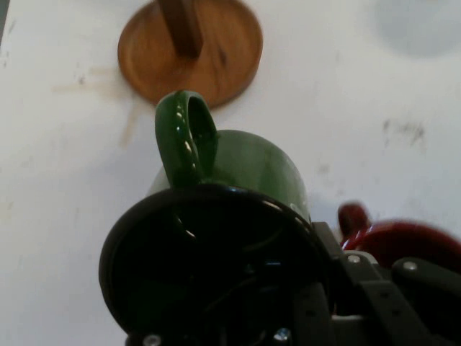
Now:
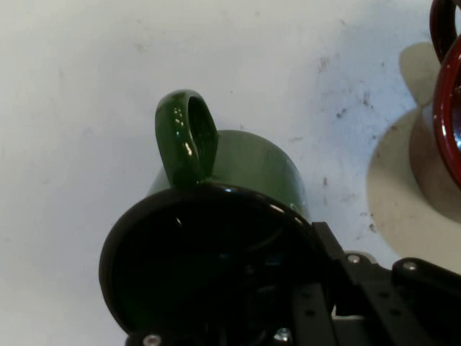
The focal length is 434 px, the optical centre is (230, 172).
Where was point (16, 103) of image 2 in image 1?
[38, 228]
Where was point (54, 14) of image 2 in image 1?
[82, 166]
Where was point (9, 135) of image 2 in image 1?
[27, 252]
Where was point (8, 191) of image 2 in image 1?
[16, 297]
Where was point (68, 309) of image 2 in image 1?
out of view
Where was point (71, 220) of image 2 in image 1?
[61, 327]
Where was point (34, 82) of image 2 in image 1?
[56, 214]
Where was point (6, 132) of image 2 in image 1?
[25, 249]
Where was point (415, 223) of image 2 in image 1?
out of view
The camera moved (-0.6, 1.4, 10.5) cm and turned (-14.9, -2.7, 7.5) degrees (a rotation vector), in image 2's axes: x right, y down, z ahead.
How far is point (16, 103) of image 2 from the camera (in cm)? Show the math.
Match in image 1: (38, 228)
Lens distortion: small
Without the rotation = (38, 228) rotated by (14.9, 2.7, -7.5) degrees = (65, 138)
Parallax in x = 65 − 16 = 49 px
Pixels from centre = 65 − 230 = -165 px
Depth = (focal length × move right − pixels from centre × move ahead) ÷ parallax = (434 × (-0.6) − (-165) × 10.5) ÷ 49 = (-260.4 − (-1732.5)) ÷ 49 = 1472.1 ÷ 49 = 30.0 cm
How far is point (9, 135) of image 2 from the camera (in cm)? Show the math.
Match in image 1: (27, 252)
Lens distortion: small
Without the rotation = (27, 252) rotated by (14.9, 2.7, -7.5) degrees = (60, 161)
Parallax in x = 60 − 9 = 51 px
Pixels from centre = 60 − 230 = -170 px
Depth = (focal length × move right − pixels from centre × move ahead) ÷ parallax = (434 × (-0.6) − (-170) × 10.5) ÷ 51 = (-260.4 − (-1785)) ÷ 51 = 1524.6 ÷ 51 = 29.9 cm
